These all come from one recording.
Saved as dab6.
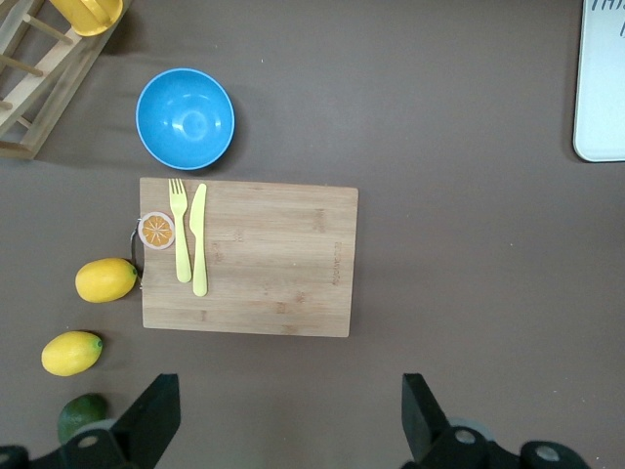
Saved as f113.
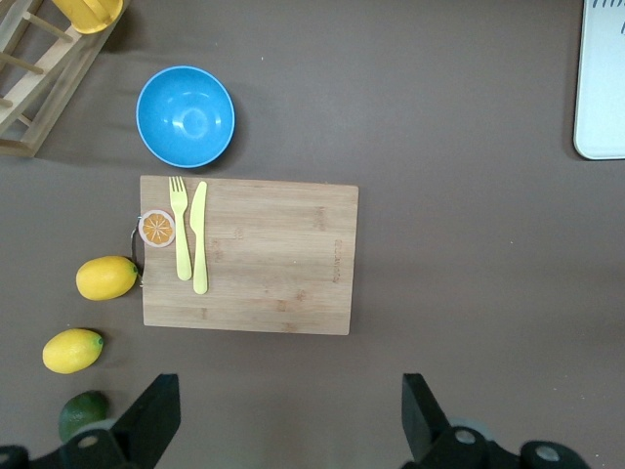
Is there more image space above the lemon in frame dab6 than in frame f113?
Yes
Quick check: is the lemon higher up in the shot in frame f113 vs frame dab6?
Yes
